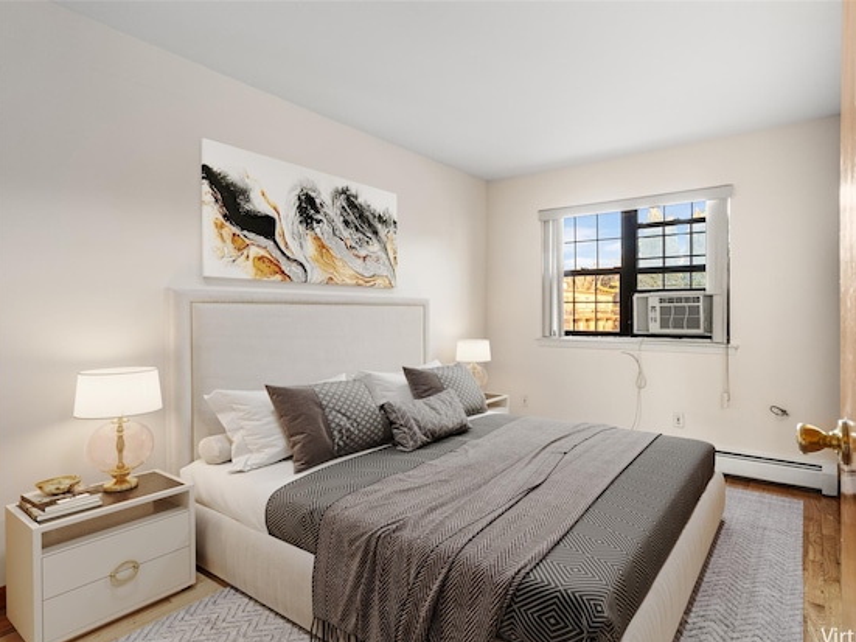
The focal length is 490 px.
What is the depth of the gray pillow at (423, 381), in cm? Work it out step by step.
Edges: (402, 368), (445, 388)
True size ≈ 30.3 cm
Apparent size = √((445 - 402)² + (388 - 368)²) = 47 px
Distance from the camera = focal length × true size / apparent size = 490 × 30.3 / 47 = 315.9 cm
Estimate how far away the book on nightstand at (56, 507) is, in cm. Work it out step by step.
Edges: (19, 505), (102, 504)
True size ≈ 32.8 cm
Apparent size = √((102 - 19)² + (505 - 504)²) = 83 px
Distance from the camera = focal length × true size / apparent size = 490 × 32.8 / 83 = 193.6 cm
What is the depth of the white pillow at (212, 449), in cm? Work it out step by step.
Edges: (197, 449), (231, 449)
True size ≈ 17.1 cm
Apparent size = 231 - 197 = 34 px
Distance from the camera = focal length × true size / apparent size = 490 × 17.1 / 34 = 246.4 cm
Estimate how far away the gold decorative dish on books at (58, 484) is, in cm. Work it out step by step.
Edges: (36, 489), (81, 481)
True size ≈ 18.5 cm
Apparent size = √((81 - 36)² + (489 - 481)²) = 46 px
Distance from the camera = focal length × true size / apparent size = 490 × 18.5 / 46 = 197.1 cm
